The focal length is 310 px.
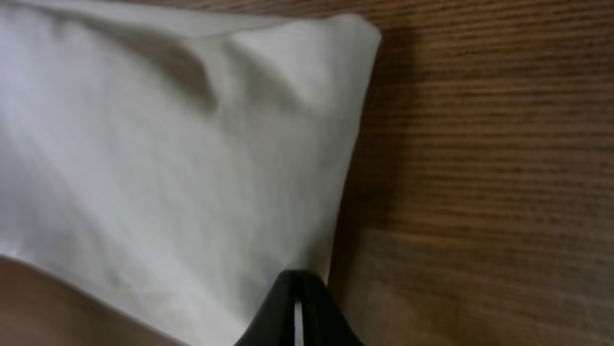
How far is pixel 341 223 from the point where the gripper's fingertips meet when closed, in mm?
30

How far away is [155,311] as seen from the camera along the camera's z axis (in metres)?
0.17

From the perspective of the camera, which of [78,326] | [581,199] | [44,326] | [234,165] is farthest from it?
[44,326]

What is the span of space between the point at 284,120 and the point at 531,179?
7.8 centimetres

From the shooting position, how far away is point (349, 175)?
4.35 inches

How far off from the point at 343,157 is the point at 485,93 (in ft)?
0.15

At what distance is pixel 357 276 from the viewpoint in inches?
4.70

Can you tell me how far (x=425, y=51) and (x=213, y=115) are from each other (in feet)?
0.26

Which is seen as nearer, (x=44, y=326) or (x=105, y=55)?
(x=105, y=55)

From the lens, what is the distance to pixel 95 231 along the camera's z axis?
0.557ft

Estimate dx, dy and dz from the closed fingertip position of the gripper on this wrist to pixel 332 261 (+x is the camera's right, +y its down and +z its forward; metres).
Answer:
(0.011, 0.000, 0.028)

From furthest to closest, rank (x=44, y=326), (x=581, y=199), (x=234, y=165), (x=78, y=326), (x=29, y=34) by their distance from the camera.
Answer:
(x=44, y=326), (x=78, y=326), (x=29, y=34), (x=234, y=165), (x=581, y=199)

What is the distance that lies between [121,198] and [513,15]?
6.78 inches

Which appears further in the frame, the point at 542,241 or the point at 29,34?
the point at 29,34

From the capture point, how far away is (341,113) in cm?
10.2

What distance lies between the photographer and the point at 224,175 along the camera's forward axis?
13.0 cm

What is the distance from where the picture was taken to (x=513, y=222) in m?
0.09

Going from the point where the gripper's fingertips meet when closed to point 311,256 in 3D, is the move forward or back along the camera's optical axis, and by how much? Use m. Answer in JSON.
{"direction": "forward", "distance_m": 0.027}

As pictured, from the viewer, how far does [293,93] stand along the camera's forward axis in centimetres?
10.7

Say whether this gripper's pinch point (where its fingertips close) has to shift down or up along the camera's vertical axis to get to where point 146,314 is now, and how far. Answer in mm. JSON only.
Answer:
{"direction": "down", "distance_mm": 45}

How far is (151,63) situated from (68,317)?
226 millimetres

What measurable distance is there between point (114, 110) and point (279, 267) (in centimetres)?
10.3

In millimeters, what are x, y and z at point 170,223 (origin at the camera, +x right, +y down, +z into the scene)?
(-63, 24, 147)

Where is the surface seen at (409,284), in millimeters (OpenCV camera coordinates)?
(38, 40, 111)

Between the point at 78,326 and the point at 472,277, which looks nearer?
the point at 472,277

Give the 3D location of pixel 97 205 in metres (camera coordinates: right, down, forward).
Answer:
(-0.109, 0.018, 0.163)

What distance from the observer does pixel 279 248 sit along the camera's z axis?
0.423ft
